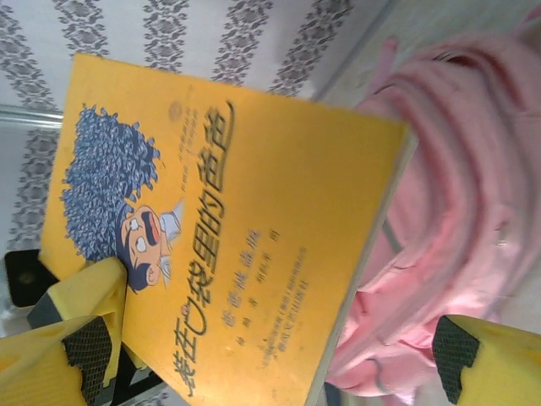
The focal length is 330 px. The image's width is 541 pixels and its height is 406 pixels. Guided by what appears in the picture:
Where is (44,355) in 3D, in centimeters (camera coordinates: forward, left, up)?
(6.9, 4.8, -3.1)

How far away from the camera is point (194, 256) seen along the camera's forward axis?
14.2 cm

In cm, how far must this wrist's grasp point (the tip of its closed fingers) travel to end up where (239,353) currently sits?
4.2

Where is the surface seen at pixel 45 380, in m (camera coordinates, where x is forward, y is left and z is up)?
(0.069, 0.048, -0.037)

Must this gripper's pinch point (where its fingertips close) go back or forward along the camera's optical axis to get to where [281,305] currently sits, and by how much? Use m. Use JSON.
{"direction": "forward", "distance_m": 0.021}

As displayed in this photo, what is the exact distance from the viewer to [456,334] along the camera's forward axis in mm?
83

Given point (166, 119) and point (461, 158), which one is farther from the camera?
point (461, 158)

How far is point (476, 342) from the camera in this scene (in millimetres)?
75

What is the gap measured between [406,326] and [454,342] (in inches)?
10.47

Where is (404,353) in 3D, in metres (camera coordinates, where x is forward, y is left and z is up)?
(0.354, -0.144, -0.157)

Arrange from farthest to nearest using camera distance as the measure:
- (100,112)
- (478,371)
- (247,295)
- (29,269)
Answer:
1. (29,269)
2. (100,112)
3. (247,295)
4. (478,371)

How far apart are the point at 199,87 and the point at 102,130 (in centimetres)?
8.0

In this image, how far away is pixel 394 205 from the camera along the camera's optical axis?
311 mm

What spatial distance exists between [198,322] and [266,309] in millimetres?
39

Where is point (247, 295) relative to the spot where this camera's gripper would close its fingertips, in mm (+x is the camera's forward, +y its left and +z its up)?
(30, 9, 2)

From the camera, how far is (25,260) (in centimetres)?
22.4

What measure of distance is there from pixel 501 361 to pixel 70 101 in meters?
0.243

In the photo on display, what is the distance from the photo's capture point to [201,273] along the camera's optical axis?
139 mm

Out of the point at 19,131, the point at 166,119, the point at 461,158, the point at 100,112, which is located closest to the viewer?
the point at 166,119

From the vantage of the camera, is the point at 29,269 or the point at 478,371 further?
the point at 29,269

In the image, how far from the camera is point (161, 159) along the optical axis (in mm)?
155

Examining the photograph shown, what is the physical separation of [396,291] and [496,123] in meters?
0.176

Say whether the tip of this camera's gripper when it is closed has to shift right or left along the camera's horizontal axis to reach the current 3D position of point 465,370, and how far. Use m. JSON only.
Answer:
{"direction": "right", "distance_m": 0.047}

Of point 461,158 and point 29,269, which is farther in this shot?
point 461,158

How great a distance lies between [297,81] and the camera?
73.7 centimetres

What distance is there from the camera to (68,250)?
20.9cm

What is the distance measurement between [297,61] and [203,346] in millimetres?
651
